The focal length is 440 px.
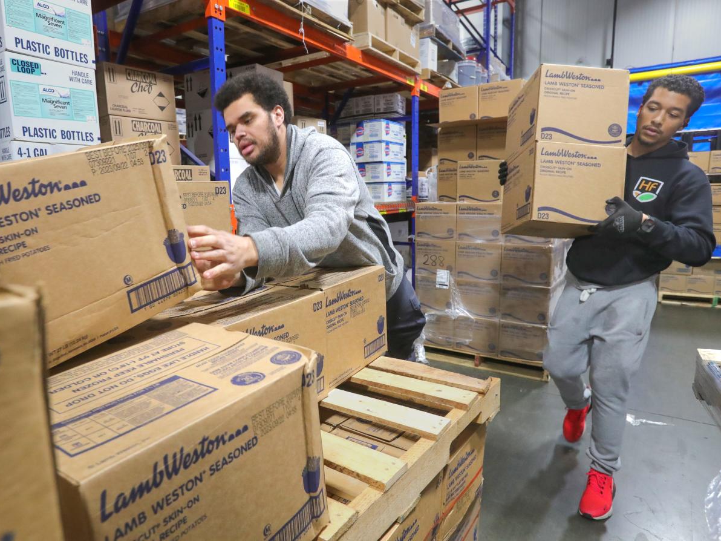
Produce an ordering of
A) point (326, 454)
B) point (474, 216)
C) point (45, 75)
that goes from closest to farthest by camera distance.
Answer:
point (326, 454) < point (45, 75) < point (474, 216)

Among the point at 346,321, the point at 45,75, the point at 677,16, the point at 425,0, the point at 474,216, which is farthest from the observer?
the point at 677,16

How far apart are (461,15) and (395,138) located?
507 centimetres

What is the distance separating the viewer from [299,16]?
2549 mm

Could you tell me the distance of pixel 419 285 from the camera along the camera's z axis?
4.07 m

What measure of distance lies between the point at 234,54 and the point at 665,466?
3.85 m

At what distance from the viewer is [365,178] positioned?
424 centimetres

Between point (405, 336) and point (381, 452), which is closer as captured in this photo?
point (381, 452)

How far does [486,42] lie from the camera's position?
6790 mm

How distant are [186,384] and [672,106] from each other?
2.16m

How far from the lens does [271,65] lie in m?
3.40

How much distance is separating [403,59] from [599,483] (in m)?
3.61

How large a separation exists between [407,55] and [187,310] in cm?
365

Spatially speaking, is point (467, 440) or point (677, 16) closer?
point (467, 440)

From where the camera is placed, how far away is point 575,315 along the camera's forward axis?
2145mm

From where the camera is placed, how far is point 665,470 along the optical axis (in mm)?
2330

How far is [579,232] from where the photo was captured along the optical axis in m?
2.08

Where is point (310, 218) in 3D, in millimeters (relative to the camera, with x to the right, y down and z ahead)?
(-146, -153, 1277)

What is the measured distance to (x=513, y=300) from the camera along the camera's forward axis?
11.8 feet

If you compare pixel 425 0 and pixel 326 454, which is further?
pixel 425 0

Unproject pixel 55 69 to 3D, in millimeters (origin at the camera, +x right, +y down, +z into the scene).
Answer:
(-1221, -802, 1750)

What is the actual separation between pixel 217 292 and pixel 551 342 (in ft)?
5.61

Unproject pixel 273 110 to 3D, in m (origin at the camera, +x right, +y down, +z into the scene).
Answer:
(-0.33, -0.60, 1.65)
